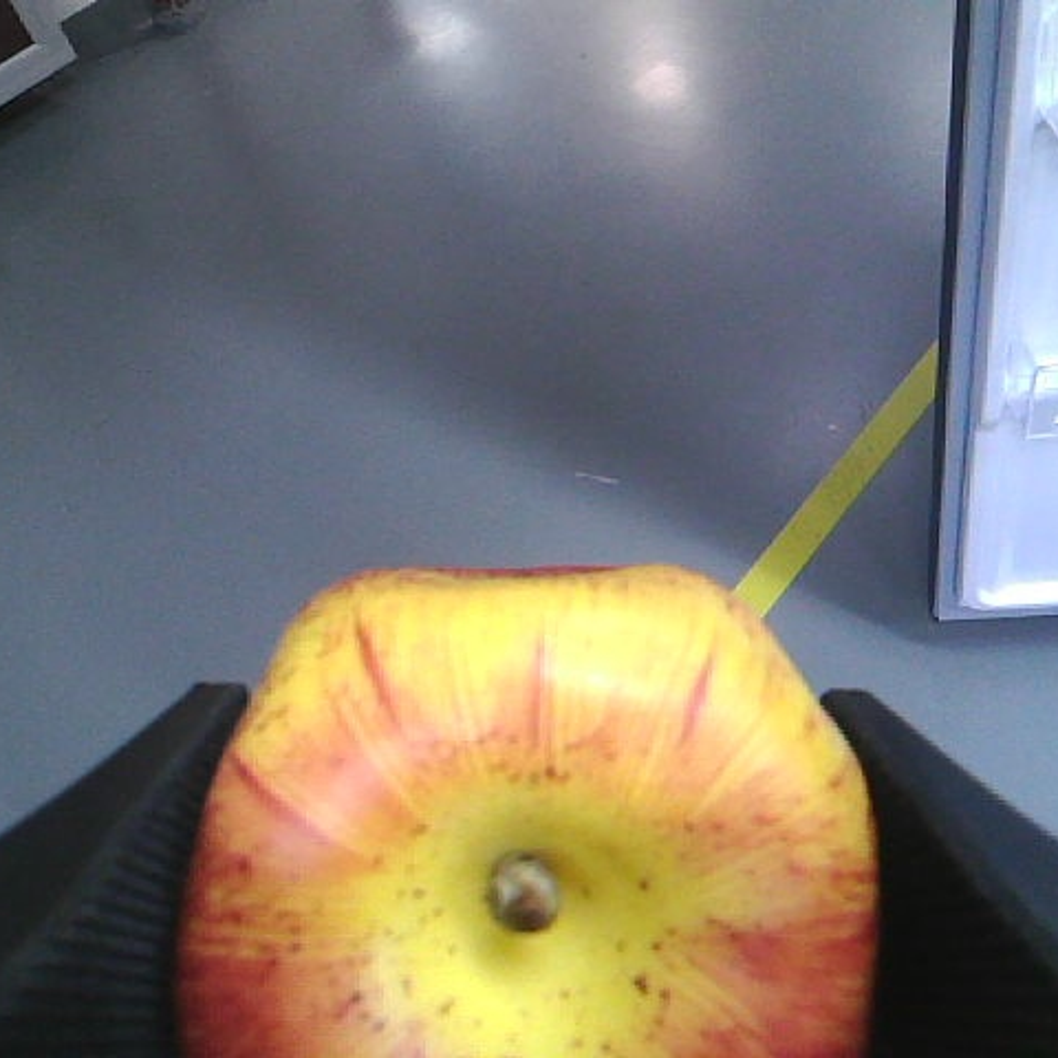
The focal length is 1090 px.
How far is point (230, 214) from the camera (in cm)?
243.8
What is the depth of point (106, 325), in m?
2.232
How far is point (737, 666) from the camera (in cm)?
9.7
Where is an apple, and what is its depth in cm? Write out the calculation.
Pixel: (543, 814)
Endpoints: (206, 812), (869, 812)
Span in the image = 869 - 206 = 663 px
True span ≈ 5.8 cm
Depth = focal length * true span / span in the image = 1090 * 5.8 / 663 = 9.5 cm
